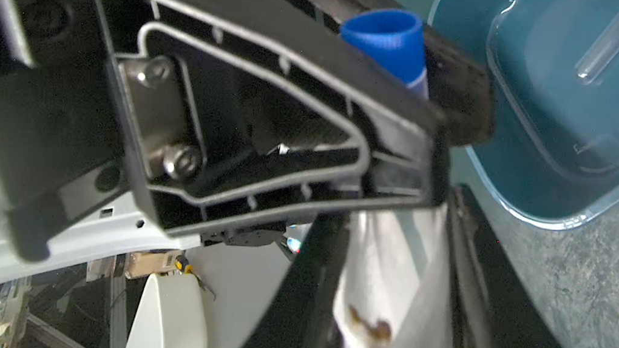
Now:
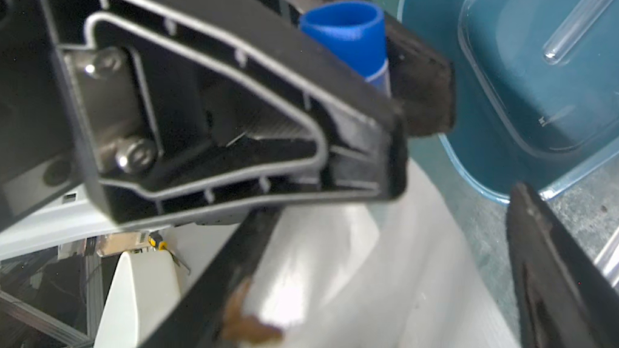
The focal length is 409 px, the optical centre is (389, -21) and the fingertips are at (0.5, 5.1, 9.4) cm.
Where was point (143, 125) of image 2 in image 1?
[189, 133]
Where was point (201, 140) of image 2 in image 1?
[243, 148]
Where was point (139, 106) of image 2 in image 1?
[186, 114]
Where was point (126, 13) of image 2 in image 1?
[176, 22]
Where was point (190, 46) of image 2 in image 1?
[236, 54]
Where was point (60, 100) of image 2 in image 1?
[113, 107]
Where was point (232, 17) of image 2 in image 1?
[276, 25]
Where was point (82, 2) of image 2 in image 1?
[136, 13]
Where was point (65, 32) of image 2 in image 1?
[120, 41]
